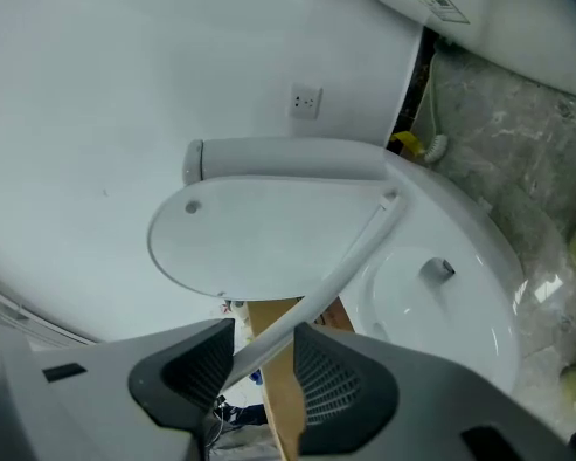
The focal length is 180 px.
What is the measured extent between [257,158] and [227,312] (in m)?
0.99

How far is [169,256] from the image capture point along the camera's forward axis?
265 mm

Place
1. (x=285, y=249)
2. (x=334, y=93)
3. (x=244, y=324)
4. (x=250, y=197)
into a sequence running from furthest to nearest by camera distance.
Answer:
(x=244, y=324) > (x=334, y=93) > (x=285, y=249) > (x=250, y=197)

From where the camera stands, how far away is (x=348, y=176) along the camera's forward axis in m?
0.25

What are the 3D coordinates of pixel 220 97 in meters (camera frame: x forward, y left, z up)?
(0.344, 0.150, 0.316)

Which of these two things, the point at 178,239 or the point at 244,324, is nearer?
the point at 178,239

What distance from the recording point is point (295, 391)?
43.1cm

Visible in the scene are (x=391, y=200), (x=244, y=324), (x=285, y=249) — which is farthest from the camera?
(x=244, y=324)

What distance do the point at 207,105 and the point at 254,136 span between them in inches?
5.64

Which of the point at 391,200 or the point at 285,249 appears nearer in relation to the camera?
the point at 391,200

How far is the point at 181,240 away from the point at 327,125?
0.50 meters

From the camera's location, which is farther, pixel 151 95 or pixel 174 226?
pixel 151 95

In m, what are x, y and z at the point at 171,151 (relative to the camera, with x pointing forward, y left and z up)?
(0.383, 0.300, 0.212)

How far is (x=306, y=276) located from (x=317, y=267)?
4.2cm

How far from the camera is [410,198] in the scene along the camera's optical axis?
0.26 meters

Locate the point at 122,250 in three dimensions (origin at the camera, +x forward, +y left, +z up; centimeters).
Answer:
(52.8, 66.2, -7.8)

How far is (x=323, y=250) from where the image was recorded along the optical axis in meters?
0.35

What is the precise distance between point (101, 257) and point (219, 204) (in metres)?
0.78

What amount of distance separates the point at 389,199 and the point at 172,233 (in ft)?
1.12

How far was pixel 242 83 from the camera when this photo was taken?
340 mm

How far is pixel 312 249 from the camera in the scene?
0.34m

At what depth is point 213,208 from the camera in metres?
0.21

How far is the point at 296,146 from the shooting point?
26.5 centimetres
